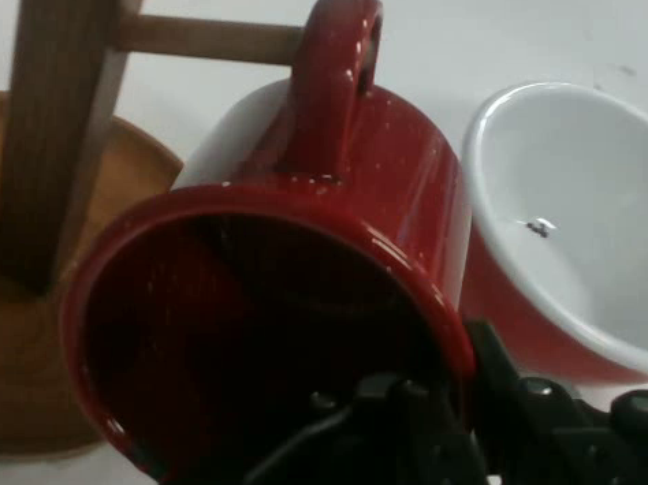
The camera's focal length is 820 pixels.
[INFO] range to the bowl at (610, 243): 43 cm
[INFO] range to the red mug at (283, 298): 22 cm
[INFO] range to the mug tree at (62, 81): 22 cm
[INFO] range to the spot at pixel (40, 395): 29 cm
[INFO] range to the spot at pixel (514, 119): 39 cm
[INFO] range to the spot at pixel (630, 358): 32 cm
